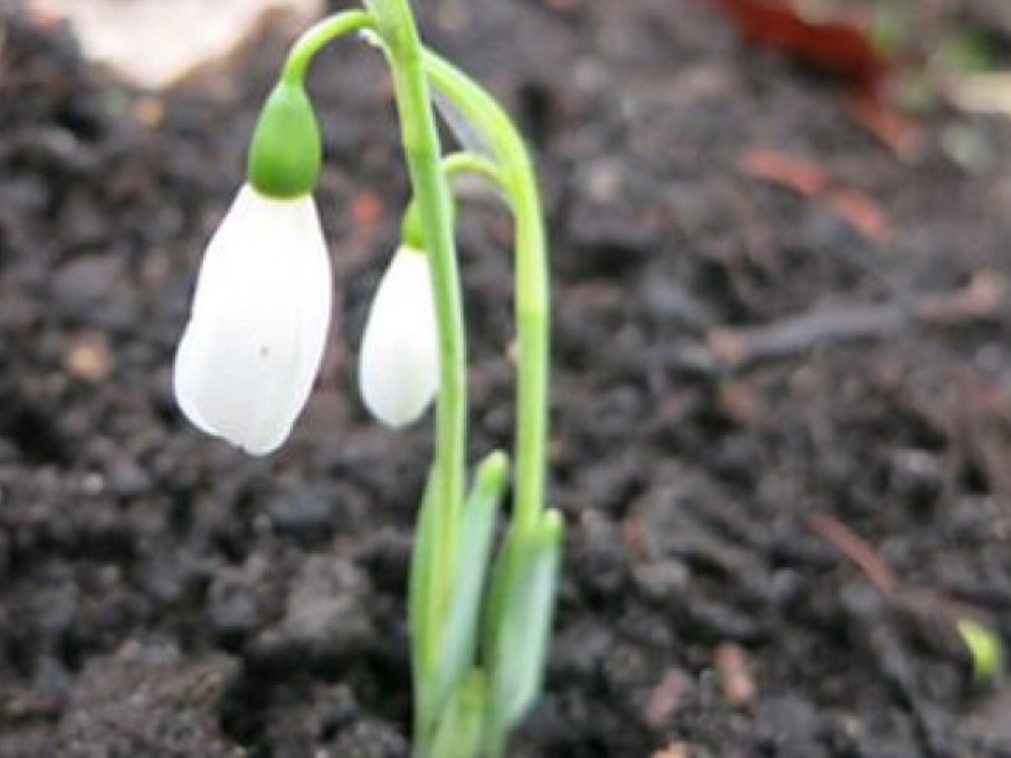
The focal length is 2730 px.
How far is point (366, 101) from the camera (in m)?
0.353
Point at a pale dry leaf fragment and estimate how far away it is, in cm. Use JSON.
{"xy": [174, 22], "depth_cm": 36.0}
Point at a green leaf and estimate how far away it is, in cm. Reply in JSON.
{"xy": [467, 585], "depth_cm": 24.8}
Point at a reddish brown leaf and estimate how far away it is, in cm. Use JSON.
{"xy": [757, 6], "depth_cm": 40.7}
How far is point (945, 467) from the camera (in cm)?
30.5
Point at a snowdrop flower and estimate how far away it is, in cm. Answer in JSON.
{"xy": [261, 293], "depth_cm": 22.1}
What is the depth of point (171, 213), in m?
0.326
